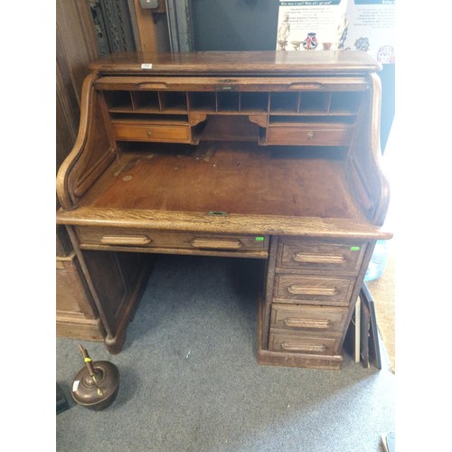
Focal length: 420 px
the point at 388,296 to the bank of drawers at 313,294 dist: 0.9 meters
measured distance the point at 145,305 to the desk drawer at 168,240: 0.9 meters
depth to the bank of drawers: 1.8 meters
